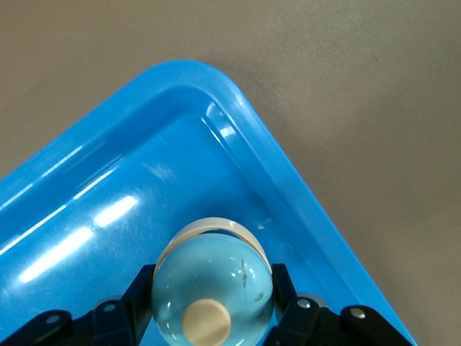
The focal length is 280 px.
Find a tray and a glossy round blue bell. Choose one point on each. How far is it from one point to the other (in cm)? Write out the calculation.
Tray: at (176, 151), depth ≈ 17.4 cm
Glossy round blue bell: at (213, 300), depth ≈ 11.4 cm
Offset across the image ≈ 7.2 cm
Depth offset = 17.4 - 11.4 = 6.0 cm
Distance = √(offset across the image² + depth offset²) = √(7.2² + 6.0²) = 9.4 cm
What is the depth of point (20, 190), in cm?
14.5
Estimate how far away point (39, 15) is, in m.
0.168
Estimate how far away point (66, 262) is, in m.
0.182
